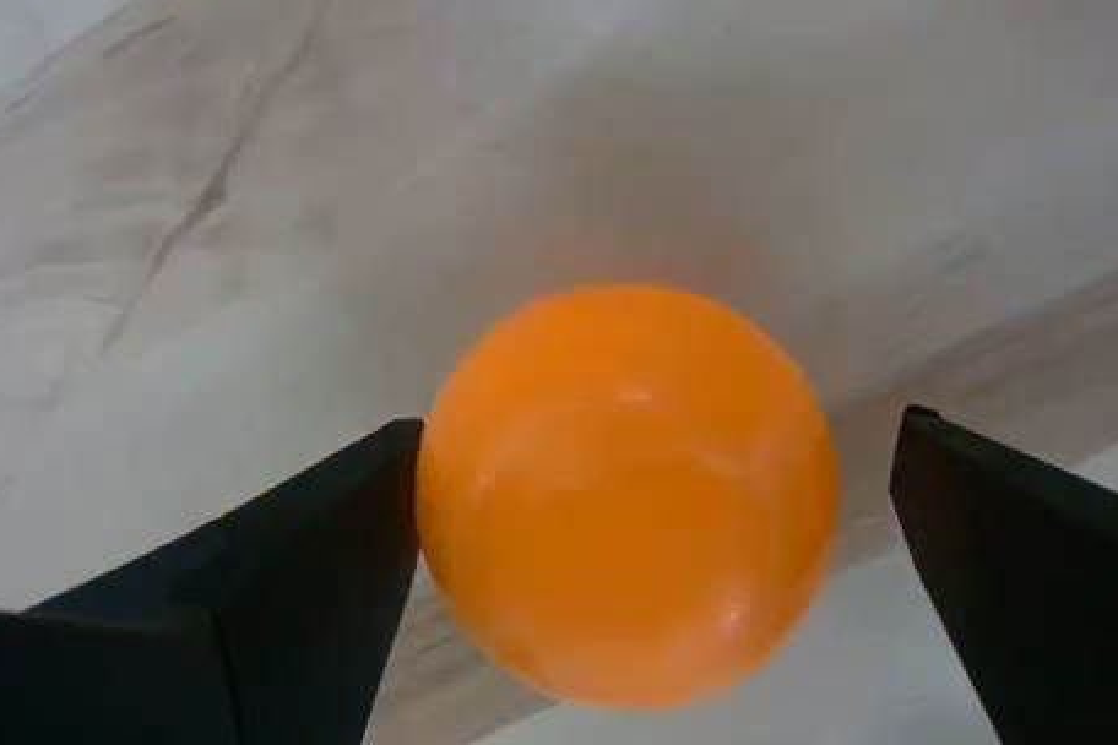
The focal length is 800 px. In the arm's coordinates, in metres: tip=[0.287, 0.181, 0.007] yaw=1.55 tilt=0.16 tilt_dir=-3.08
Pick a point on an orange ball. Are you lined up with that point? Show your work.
Orange ball: pixel (626, 493)
Going straight down, the gripper lands at: (654, 450)
Offset right in the picture: about -0.005 m
Offset up in the picture: about 0.003 m
Picture right, in the arm's axes = (cos(yaw), sin(yaw)) = (cos(1.55), sin(1.55)) = (0.021, 1.000)
Picture up, in the arm's axes = (-sin(yaw), cos(yaw)) = (-1.000, 0.021)
Move = offset right * picture right + offset up * picture up = -0.005 * (0.021, 1.000) + 0.003 * (-1.000, 0.021) = (-0.003, -0.005) m
Goal = tip + move = (0.287, 0.181) + (-0.003, -0.005) = (0.284, 0.176) m
Length of the move = sqrt((-0.003)^2 + (-0.005)^2) = 0.006 m
Lined up (within 0.02 m)? 0.006 < 0.02, so yes
